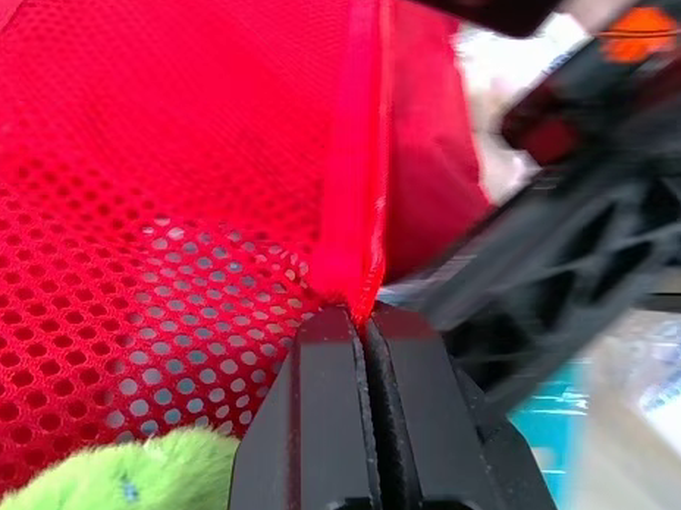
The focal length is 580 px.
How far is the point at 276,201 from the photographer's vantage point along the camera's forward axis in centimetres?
13.8

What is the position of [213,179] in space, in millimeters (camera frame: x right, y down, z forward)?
(-31, -19, 142)

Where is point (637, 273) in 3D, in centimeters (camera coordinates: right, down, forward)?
(5.4, 0.3, 10.9)

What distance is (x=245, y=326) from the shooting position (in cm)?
11.6

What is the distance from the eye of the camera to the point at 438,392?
0.227 ft

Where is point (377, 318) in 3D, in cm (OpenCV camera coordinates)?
(0.6, 1.0, 8.9)

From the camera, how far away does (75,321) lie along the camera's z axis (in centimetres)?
10.8

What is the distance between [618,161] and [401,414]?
0.213ft

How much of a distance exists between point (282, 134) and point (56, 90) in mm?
61

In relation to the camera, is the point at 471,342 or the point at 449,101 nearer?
the point at 471,342

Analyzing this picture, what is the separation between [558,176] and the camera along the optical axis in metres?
0.111

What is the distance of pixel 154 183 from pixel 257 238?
0.030 metres

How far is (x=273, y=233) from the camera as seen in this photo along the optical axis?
131mm

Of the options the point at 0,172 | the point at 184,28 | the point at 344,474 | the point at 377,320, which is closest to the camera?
the point at 344,474

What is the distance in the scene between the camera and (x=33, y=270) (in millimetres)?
112

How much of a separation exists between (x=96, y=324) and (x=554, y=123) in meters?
0.095

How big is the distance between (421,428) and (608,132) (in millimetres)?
66

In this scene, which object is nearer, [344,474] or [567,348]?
[344,474]

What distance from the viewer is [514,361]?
110mm

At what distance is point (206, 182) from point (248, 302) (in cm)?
3.7

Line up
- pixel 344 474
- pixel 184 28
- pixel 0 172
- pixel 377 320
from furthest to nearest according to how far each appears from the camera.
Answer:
1. pixel 184 28
2. pixel 0 172
3. pixel 377 320
4. pixel 344 474

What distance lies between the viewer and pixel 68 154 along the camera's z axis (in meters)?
0.135
